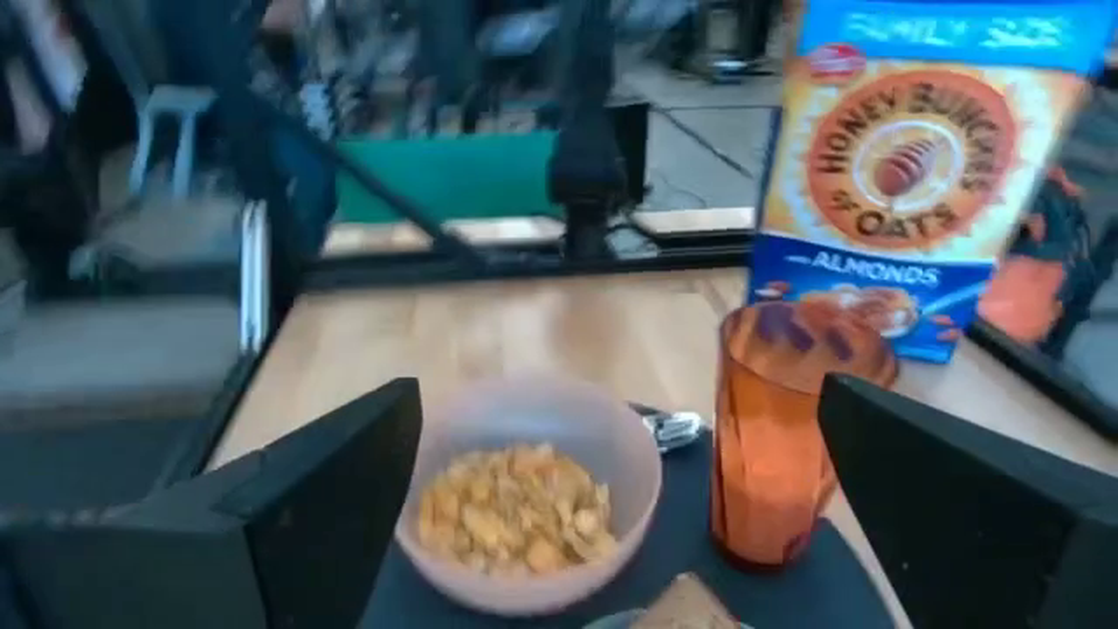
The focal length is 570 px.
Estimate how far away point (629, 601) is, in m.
0.339
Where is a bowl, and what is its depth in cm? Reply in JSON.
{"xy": [549, 409], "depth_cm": 43.6}
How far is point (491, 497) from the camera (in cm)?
37.8
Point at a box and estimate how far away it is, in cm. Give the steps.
Pixel: (937, 86)
Opposite edges: (784, 105), (1033, 188)
Size in pixels = √((1033 - 784)² + (188 - 105)²) = 262 px
True size ≈ 20.1 cm
Distance from the camera = focal length · true size / size in pixels = 570 · 20.1 / 262 = 43.7 cm
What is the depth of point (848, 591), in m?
0.346
